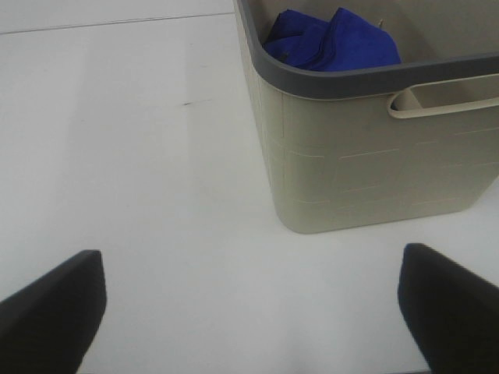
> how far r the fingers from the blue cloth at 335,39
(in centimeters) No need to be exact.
~41 centimeters.
